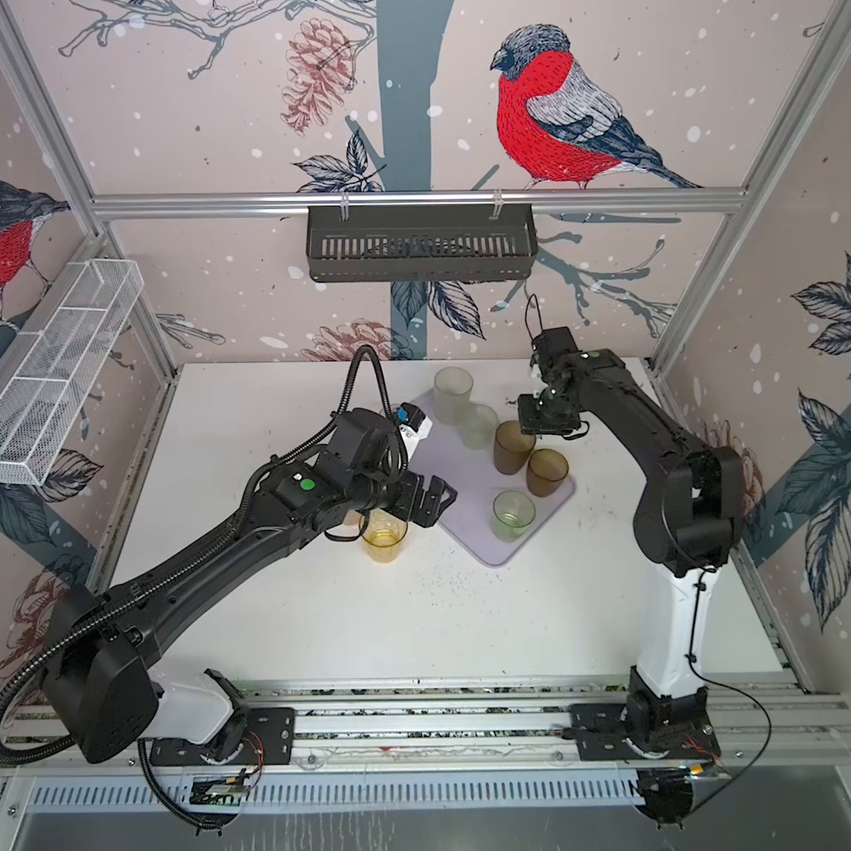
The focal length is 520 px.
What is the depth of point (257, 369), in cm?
122.9
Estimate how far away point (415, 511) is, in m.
0.668
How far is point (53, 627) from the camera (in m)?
0.423
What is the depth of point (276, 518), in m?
0.518
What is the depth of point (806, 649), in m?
0.844
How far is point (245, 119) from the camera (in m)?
0.865
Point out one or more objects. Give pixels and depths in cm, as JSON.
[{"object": "bright green glass", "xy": [513, 513], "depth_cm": 95.8}, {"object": "pale green tall glass", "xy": [454, 385], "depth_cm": 105.5}, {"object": "pale green small glass", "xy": [479, 423], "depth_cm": 107.6}, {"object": "brown textured glass", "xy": [547, 468], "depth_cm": 99.6}, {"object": "aluminium rail frame", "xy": [786, 729], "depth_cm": 76.4}]
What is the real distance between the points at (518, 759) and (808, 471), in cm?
62.9
